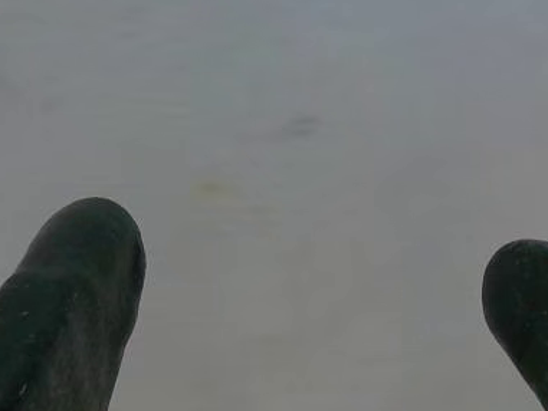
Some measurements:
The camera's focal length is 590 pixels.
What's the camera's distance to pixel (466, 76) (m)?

0.425 meters, roughly.

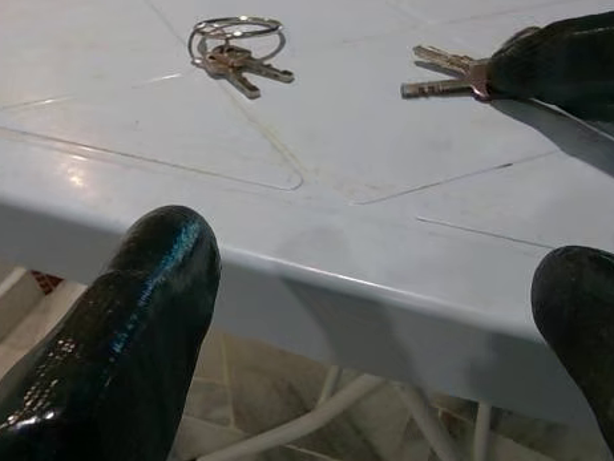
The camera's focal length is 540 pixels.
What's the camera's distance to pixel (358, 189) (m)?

0.182 meters, roughly.

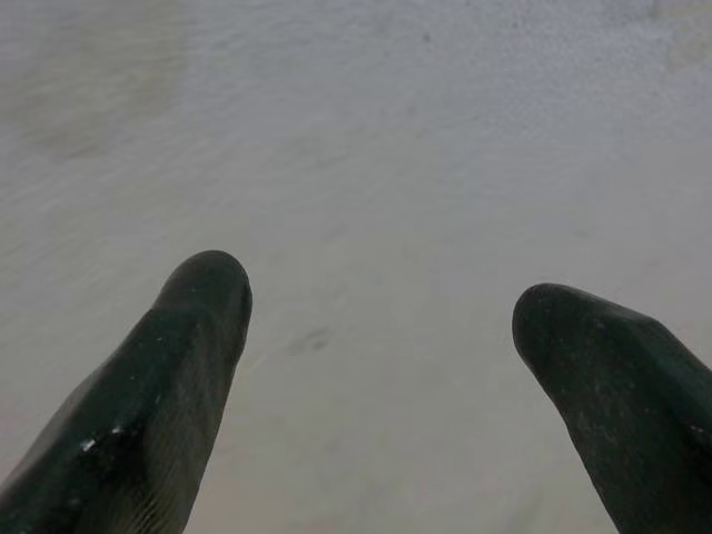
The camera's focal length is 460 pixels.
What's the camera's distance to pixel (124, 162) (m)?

0.169 meters, roughly.

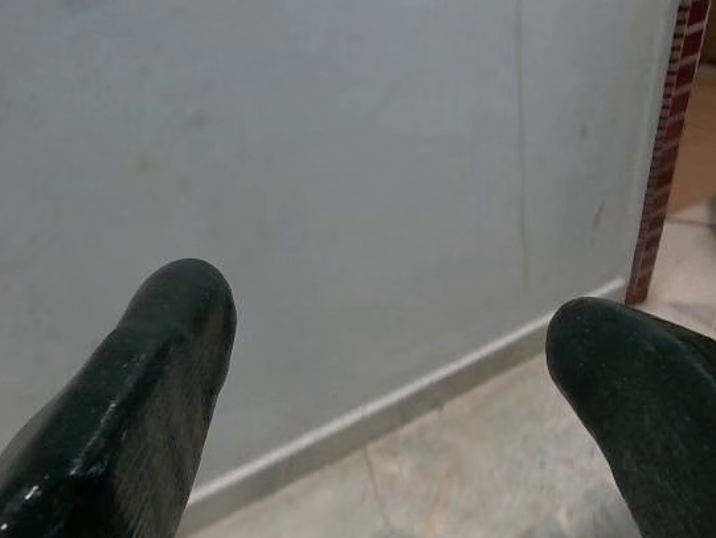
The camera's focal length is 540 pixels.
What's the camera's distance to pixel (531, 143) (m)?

0.875 meters, roughly.

